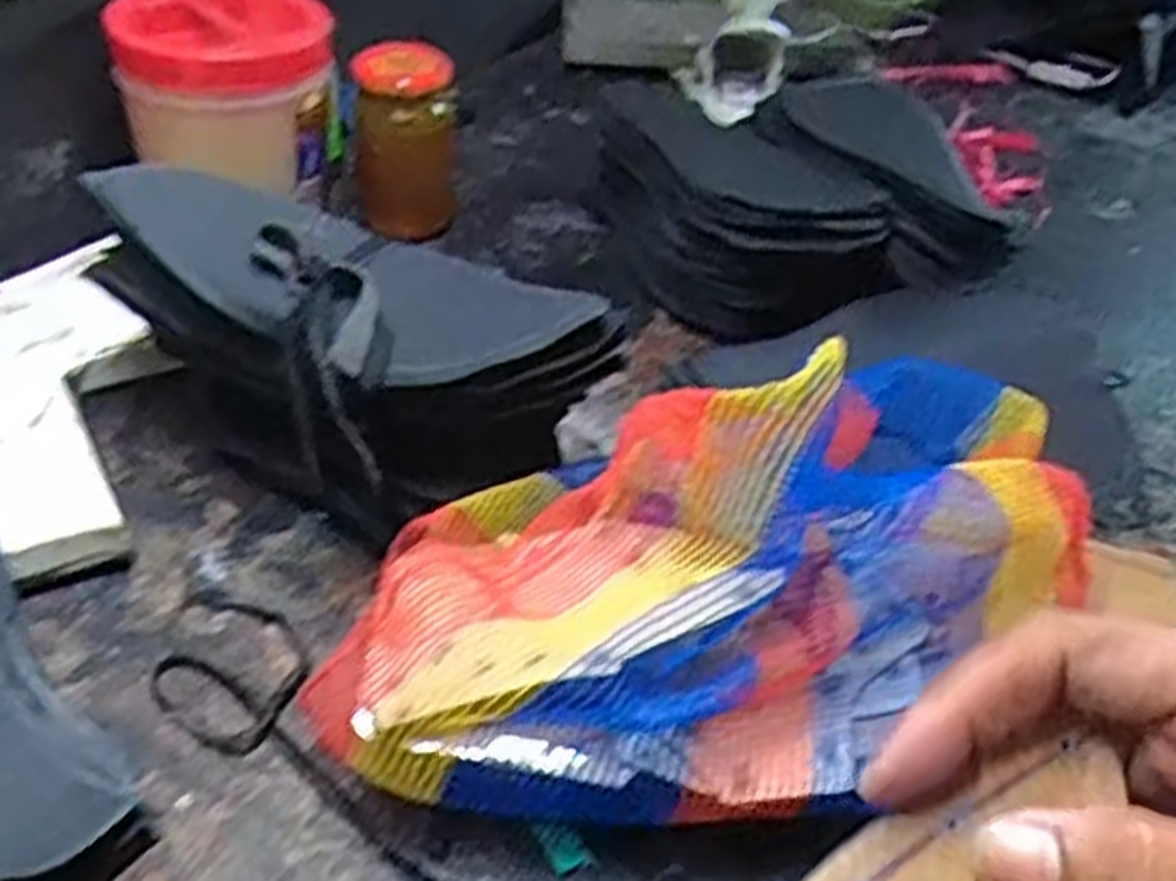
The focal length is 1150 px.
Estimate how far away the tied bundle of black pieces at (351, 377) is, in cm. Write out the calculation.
Endpoints: (78, 178), (624, 351)
Real size ≈ 24.5 cm
Size in the image = √((624 − 78)² + (351 − 178)²) = 573 px
Depth = focal length × real size / size in the image = 1150 × 24.5 / 573 = 49.2 cm
